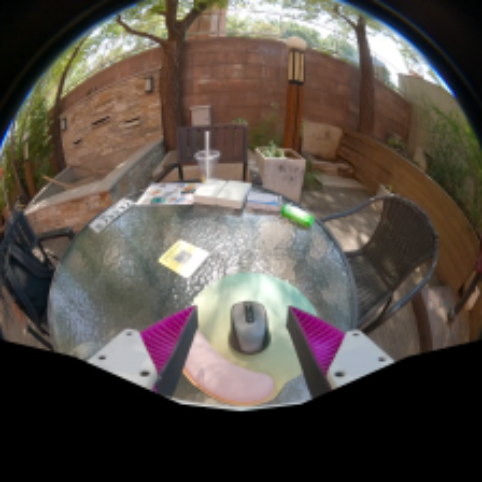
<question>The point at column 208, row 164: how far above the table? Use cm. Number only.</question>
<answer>8.3</answer>
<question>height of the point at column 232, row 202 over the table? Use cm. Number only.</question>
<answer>1.9</answer>
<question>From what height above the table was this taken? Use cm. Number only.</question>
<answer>29.6</answer>
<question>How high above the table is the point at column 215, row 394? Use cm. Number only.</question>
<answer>1.9</answer>
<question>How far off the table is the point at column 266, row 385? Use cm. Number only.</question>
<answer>1.5</answer>
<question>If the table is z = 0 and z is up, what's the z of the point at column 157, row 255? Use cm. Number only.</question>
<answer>0.0</answer>
